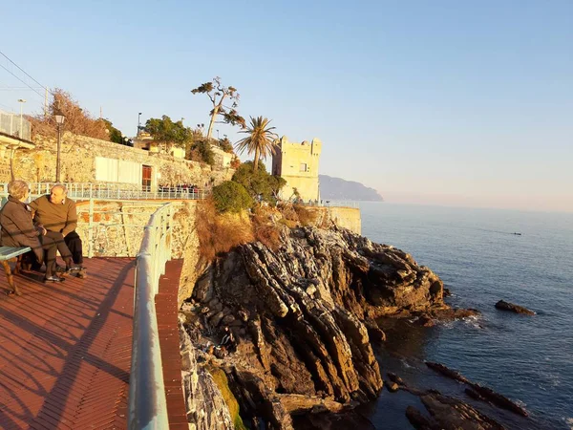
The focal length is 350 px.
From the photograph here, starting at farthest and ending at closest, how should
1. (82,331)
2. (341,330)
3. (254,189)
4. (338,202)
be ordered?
1. (338,202)
2. (254,189)
3. (341,330)
4. (82,331)

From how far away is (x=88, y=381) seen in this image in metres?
3.18

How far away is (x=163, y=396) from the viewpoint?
60.7 inches

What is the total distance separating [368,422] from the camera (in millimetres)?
16250

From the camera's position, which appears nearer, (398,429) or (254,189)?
(398,429)

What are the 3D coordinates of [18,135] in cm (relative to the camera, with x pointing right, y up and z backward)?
(-1431, 426, -1881)

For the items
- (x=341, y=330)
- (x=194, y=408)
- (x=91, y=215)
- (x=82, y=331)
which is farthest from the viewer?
(x=341, y=330)

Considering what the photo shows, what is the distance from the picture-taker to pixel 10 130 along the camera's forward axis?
59.5 feet

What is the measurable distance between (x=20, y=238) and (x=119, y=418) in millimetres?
4478

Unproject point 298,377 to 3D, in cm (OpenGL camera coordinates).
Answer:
(61, -827, -1789)

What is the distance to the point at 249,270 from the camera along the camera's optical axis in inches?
906

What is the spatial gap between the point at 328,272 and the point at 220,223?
937 cm

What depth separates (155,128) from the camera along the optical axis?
33438 millimetres

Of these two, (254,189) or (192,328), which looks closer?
(192,328)

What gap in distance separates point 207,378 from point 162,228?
22.2ft

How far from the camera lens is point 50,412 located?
282 cm

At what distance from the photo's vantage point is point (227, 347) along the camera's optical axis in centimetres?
1803

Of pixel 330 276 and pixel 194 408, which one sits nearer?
pixel 194 408

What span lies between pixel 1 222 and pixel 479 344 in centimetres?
2845

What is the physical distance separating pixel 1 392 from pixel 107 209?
14.6 meters

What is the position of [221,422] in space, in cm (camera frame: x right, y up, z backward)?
(-187, -593, -1005)

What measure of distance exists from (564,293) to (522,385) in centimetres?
2749

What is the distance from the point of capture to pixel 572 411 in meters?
18.4
